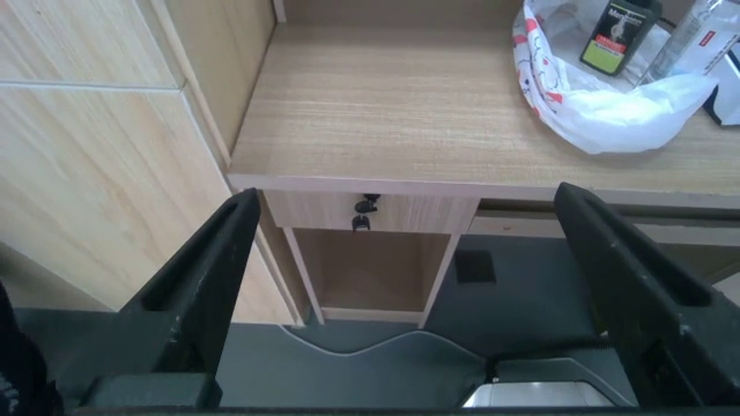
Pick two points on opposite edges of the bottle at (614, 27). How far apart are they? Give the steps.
True size: about 6.3 cm
Endpoints: (600, 19), (640, 43)
Size in the image = sqrt((640 - 600)^2 + (43 - 19)^2) = 47 px
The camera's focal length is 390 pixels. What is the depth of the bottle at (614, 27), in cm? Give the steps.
Depth = focal length * true size / size in the image = 390 * 6.3 / 47 = 52.3 cm
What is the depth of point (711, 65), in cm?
41.5
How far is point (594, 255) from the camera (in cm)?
10.7
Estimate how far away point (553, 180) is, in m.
0.46
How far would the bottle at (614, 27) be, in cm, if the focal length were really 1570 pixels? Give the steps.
Depth = focal length * true size / size in the image = 1570 * 6.3 / 47 = 210.4 cm
